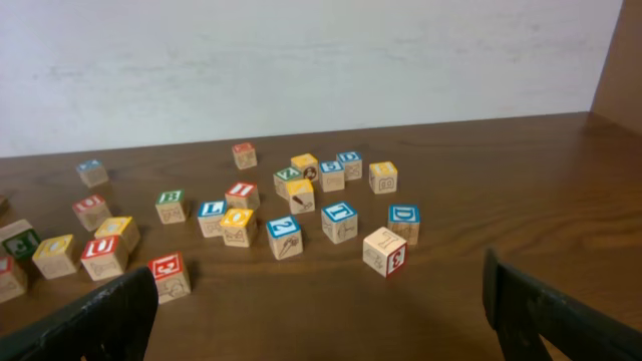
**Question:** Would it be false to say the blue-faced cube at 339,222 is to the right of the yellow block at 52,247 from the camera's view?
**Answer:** no

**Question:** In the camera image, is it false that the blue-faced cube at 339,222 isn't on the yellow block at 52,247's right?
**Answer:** yes

